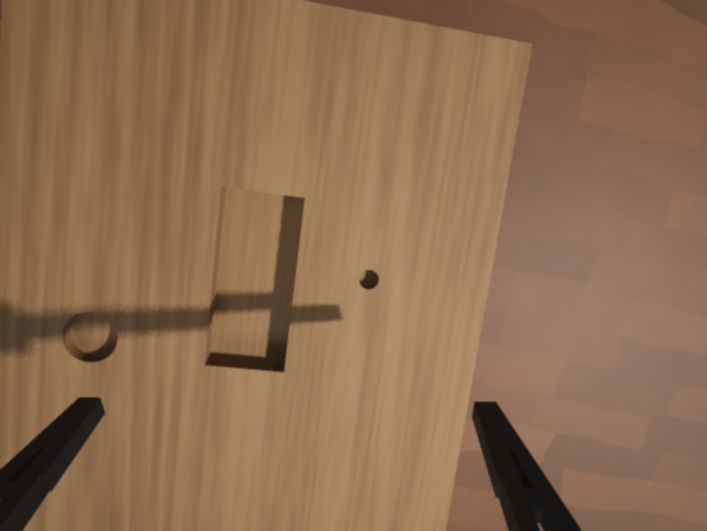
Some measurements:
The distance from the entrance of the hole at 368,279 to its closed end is 0.2 inches.
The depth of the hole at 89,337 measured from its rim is 0.2 inches.
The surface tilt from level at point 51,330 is 0°.
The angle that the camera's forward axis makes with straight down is 11°.
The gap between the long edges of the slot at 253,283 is 1.0 inches.
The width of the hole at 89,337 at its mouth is 0.6 inches.
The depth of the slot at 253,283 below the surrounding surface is 0.3 inches.
